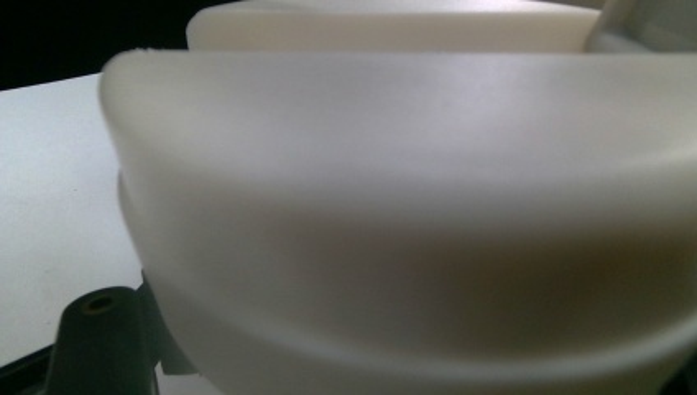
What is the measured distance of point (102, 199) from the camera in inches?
7.98

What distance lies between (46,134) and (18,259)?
0.143 m

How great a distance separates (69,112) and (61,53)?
0.314m

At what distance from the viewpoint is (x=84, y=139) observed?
0.850ft

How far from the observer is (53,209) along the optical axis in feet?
0.638

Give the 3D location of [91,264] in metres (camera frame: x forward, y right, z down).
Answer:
(0.164, -0.119, 0.031)

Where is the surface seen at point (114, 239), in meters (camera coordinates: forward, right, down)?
(0.178, -0.117, 0.021)

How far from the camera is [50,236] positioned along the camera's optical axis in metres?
0.178

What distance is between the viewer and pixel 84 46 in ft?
1.706

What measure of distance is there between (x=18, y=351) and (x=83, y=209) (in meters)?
0.085

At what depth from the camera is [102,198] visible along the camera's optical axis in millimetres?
204

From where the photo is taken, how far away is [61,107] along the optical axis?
30.2 cm

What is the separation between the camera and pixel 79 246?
0.173 metres

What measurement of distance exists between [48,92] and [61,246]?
240 millimetres

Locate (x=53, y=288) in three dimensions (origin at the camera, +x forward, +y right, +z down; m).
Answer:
(0.153, -0.127, 0.040)

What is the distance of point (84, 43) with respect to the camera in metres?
0.519

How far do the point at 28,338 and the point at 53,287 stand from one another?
0.081 ft
